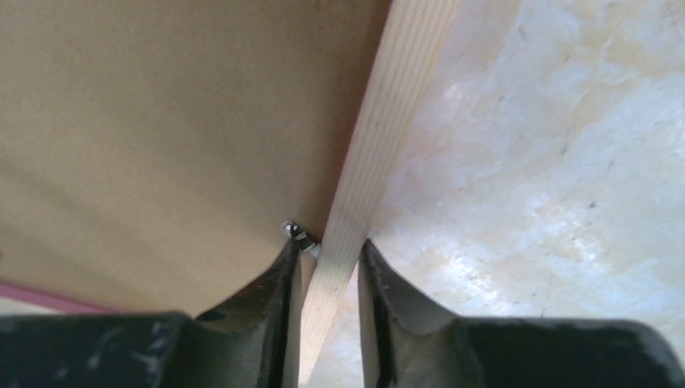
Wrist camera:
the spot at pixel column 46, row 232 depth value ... 18 centimetres
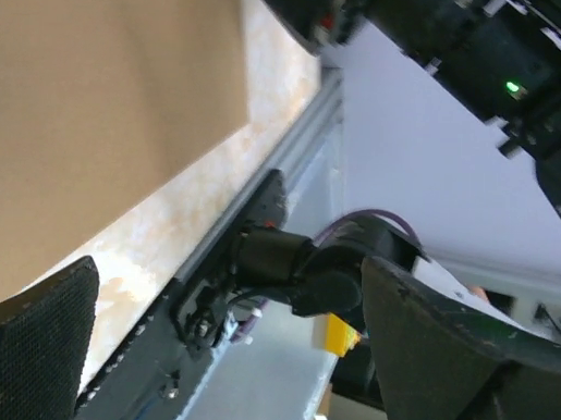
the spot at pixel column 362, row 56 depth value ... 61 centimetres
